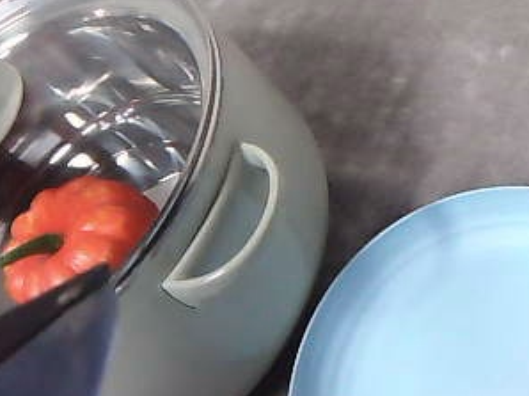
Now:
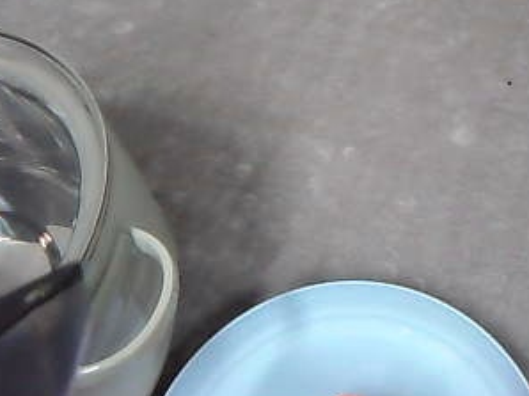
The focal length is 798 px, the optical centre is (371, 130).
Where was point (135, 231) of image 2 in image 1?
[244, 145]
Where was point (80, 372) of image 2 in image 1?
[195, 283]
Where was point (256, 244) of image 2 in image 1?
[410, 157]
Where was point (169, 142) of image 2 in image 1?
[328, 64]
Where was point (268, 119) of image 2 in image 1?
[423, 28]
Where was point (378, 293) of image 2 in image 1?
out of view
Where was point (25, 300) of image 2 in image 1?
on the gripper
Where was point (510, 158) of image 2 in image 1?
out of view
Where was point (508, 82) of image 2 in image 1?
out of view
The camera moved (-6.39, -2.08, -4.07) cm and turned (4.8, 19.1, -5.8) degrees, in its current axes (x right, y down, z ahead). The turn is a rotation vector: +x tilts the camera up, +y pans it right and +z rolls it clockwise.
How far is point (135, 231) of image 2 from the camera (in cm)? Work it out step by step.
Same point in image 1: (244, 145)
Lens distortion: small
Corrected for the turn = (244, 145) rotated by (-4.8, -19.1, 5.8) degrees = (-62, 189)
Parallax in x = -62 - 135 = -197 px
Pixels from centre = -62 - 371 = -433 px
Depth = (focal length × move right - pixels from centre × move ahead) / parallax = (798 × (-6.39) - (-433) × (-4.07)) / (-197) = (-5099.22 - 1762.31) / (-197) = -6861.53 / (-197) = 34.8 cm
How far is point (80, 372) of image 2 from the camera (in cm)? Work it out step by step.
Same point in image 1: (195, 283)
Lens distortion: small
Corrected for the turn = (195, 283) rotated by (-4.8, -19.1, 5.8) degrees = (-148, 346)
Parallax in x = -148 - 80 = -228 px
Pixels from centre = -148 - 371 = -519 px
Depth = (focal length × move right - pixels from centre × move ahead) / parallax = (798 × (-6.39) - (-519) × (-4.07)) / (-228) = (-5099.22 - 2112.33) / (-228) = -7211.55 / (-228) = 31.6 cm
